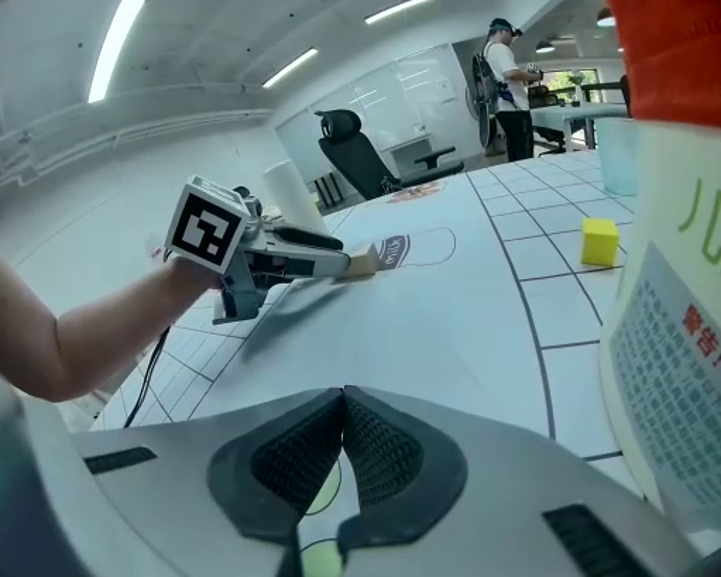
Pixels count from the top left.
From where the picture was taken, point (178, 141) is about 2.44 metres away.
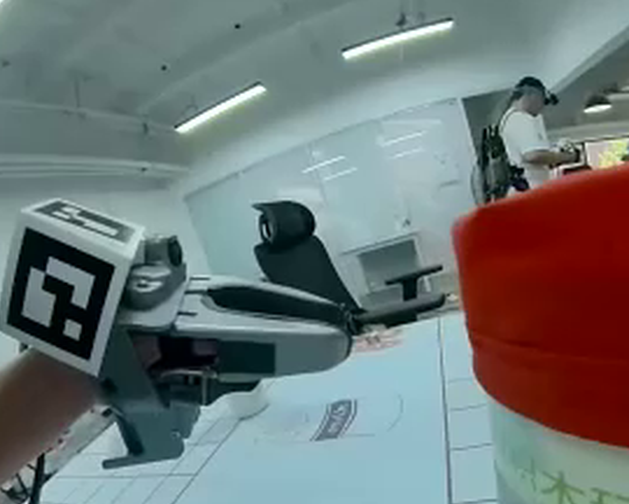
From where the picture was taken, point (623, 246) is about 0.07 metres away.
